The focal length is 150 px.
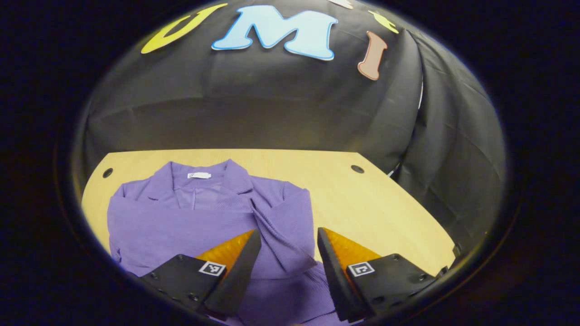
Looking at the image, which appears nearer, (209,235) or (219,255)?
(219,255)

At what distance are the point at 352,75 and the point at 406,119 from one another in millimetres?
444

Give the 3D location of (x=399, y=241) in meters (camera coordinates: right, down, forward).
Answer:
(0.251, 0.196, 0.216)

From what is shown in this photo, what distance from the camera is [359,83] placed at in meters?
0.428

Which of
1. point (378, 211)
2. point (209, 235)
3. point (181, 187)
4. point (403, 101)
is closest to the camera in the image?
point (209, 235)

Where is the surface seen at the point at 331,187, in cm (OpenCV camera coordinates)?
(11.1, 6.5, 37.4)

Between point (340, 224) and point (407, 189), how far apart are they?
61.5cm

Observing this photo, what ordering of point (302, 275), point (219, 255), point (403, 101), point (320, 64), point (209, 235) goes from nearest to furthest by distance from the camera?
point (219, 255) < point (302, 275) < point (209, 235) < point (320, 64) < point (403, 101)

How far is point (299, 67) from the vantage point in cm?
35.3

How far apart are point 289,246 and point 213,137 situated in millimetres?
436

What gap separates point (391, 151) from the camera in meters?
0.660

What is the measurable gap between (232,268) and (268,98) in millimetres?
460

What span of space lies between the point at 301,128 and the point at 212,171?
0.338 m

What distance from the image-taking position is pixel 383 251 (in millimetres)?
195

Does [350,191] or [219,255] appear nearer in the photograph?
[219,255]

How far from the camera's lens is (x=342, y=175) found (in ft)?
1.454

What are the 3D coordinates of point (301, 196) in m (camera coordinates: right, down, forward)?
(0.023, 0.070, 0.285)

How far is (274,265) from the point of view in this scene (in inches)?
5.70

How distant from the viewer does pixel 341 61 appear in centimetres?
35.5

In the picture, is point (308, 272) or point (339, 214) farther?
point (339, 214)

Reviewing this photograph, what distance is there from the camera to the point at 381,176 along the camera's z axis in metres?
0.490

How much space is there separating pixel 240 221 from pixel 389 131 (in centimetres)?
76.5

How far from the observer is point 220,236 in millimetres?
172
